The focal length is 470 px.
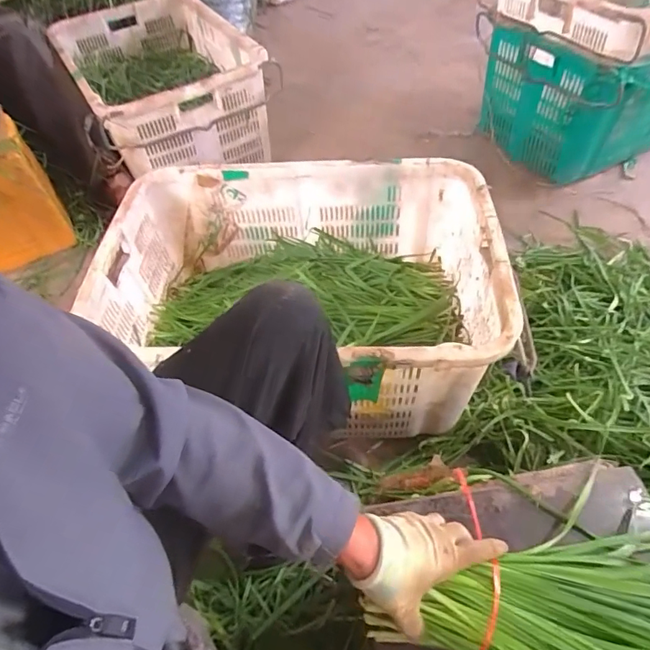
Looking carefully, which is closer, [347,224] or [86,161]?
[347,224]

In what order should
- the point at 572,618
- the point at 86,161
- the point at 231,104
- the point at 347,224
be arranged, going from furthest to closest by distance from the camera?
1. the point at 86,161
2. the point at 231,104
3. the point at 347,224
4. the point at 572,618

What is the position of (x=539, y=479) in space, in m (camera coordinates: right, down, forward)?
(0.282, 0.203, 0.617)

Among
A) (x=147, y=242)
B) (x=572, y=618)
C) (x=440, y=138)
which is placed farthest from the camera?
(x=440, y=138)

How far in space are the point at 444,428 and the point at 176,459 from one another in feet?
1.933

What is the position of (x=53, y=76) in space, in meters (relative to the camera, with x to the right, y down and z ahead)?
(-0.749, -0.687, 1.293)

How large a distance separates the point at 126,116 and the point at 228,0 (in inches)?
44.10

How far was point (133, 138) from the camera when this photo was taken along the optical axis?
1.148 m

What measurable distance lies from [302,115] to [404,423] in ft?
3.810

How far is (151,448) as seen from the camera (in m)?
0.414

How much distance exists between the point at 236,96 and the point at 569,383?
1042 mm

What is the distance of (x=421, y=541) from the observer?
0.484 metres

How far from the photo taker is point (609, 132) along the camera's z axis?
1.312 metres

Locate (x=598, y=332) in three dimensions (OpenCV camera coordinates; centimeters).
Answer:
(56.0, 1.5, 95.9)

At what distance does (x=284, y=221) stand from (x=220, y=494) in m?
0.707

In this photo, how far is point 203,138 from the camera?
4.095 ft

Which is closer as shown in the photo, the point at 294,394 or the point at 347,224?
the point at 294,394

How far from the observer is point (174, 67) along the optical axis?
1.529 m

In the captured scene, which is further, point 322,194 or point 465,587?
point 322,194

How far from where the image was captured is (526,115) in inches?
55.01

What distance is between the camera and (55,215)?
4.154ft

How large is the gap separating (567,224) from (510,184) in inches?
8.95

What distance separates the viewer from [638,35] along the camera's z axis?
40.58 inches
